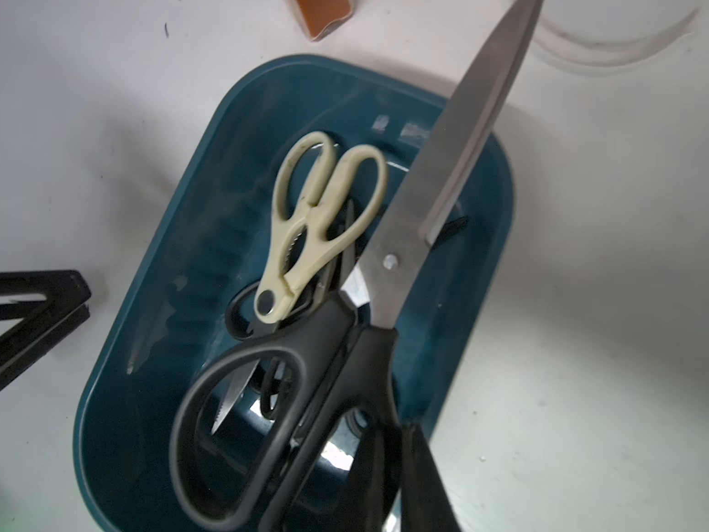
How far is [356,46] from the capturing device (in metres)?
0.227

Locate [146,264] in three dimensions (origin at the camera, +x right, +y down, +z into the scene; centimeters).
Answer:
(-10.5, -0.1, 17.0)

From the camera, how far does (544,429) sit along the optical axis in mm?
173

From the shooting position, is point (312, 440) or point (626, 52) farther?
point (626, 52)

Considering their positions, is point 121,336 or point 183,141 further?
point 183,141

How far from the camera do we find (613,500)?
0.162 m

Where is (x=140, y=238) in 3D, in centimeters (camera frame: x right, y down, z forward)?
(-15.8, -2.0, 24.9)

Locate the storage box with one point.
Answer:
[195,247]

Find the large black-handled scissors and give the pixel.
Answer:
[390,263]

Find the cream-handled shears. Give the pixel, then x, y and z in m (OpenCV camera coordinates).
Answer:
(315, 219), at (-0.023, -0.027, 0.193)

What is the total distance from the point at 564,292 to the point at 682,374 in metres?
0.077

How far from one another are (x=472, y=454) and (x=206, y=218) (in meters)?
0.205

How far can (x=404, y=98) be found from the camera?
0.505 ft

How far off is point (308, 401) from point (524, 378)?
150mm

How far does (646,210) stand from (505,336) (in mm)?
115

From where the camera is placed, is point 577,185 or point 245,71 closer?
point 577,185

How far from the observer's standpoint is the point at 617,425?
165 mm

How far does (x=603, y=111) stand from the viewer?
0.603 feet

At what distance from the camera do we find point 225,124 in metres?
0.172

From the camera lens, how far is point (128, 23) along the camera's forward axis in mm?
278
